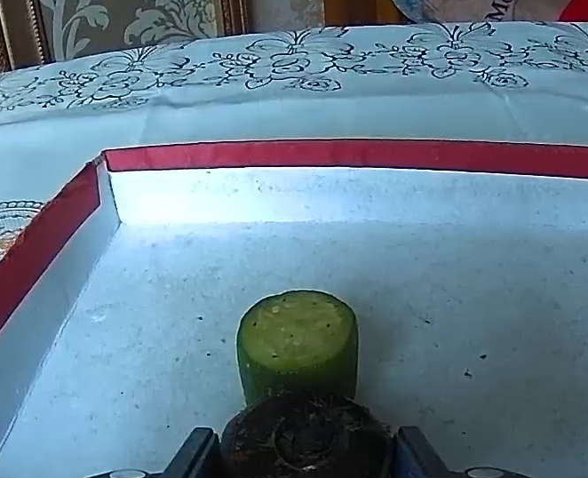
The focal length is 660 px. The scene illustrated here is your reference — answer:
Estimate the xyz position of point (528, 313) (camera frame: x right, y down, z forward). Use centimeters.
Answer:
(8.0, 2.5, 21.6)

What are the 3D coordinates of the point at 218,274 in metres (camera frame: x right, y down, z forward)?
(-0.028, 0.013, 0.247)

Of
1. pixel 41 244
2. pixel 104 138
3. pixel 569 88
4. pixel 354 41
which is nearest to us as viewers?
pixel 41 244

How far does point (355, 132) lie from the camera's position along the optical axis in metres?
0.350

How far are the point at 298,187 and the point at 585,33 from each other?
1.224ft

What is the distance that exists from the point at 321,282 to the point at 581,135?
19.1cm

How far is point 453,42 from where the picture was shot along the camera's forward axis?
0.480 metres

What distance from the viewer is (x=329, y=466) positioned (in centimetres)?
13.3

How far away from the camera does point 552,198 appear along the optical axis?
0.253 meters

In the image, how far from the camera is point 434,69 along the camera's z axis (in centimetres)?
43.1

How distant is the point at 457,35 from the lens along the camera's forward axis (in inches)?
19.50

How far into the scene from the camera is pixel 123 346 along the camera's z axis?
21.7cm

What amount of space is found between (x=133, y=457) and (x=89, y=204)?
11.4 cm

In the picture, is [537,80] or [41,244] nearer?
[41,244]

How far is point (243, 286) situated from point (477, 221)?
0.318 feet

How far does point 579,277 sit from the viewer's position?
0.751 feet

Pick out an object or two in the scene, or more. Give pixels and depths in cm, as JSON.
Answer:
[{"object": "red-rimmed tray", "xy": [427, 155], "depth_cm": 25.6}, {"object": "cut cucumber chunk", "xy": [298, 346], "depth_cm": 17.3}]

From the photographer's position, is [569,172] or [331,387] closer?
[331,387]
